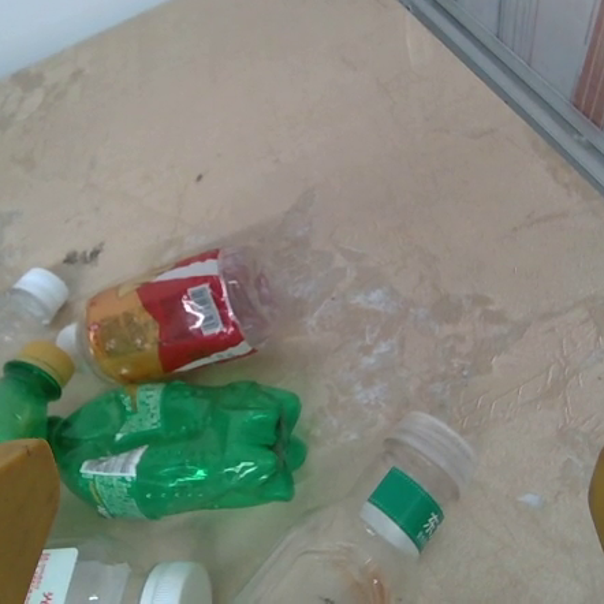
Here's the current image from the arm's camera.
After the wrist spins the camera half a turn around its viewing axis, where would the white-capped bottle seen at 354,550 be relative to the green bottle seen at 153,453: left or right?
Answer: Left.
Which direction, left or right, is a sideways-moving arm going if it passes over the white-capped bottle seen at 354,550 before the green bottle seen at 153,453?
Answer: Left.
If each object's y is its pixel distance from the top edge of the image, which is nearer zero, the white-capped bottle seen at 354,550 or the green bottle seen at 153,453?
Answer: The green bottle.
